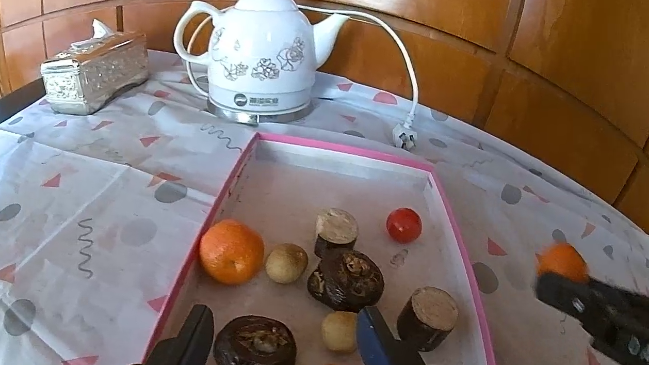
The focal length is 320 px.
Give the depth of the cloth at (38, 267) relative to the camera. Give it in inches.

about 7.6 inches

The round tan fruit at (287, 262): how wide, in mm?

about 24 millimetres

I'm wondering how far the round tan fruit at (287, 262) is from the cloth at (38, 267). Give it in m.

about 0.196 metres

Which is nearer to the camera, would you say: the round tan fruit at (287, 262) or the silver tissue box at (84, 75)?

the round tan fruit

